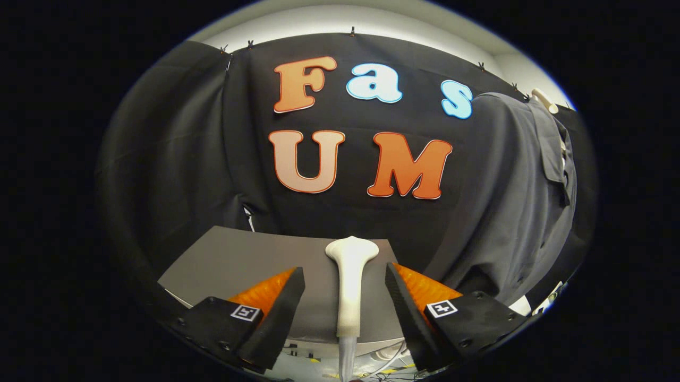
Let me know the depth of the grey table at (239,260). (in cm) Answer in a sentence.
I'd estimate 32.2 cm.

What depth would a depth sensor at the camera report for the white garment steamer at (350,286) (cm)? Tell me briefly.
Approximately 25.3 cm.

camera-to-spot at pixel (418,239) minus camera-to-spot at pixel (281,82) (cm)? Tell me briefly.
By about 27.2 cm.

Camera-to-spot at pixel (201,148) range (cm)? Tell me briefly.
Looks like 60.2 cm.

Find the distance between the spot at pixel (298,179) and the camera. (in cm) Answer in a sentence.
The depth is 83.0 cm.

Taking depth into account, what's the distance between the white garment steamer at (350,286) and the grey table at (239,260) (cm)? Answer in a sentence.
It's about 26.1 cm.

Estimate the distance that separates the spot at pixel (418,239) and the spot at pixel (331,194). (in cm) Tell me briefly.
Around 55.5 cm, point to point.

What's the z-distance of the spot at pixel (331,194) from the camera (cm)? Answer in a sentence.
The spot at pixel (331,194) sits about 84.7 cm away.

